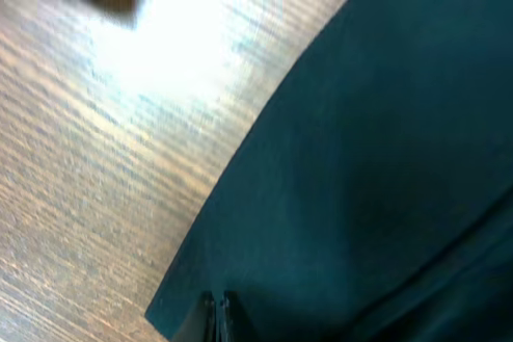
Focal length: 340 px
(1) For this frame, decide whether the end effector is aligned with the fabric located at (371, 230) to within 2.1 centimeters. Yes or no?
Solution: No
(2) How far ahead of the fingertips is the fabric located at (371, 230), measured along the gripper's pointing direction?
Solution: Approximately 0.5 inches.
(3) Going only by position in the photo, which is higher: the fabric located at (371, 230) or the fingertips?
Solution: The fabric located at (371, 230).
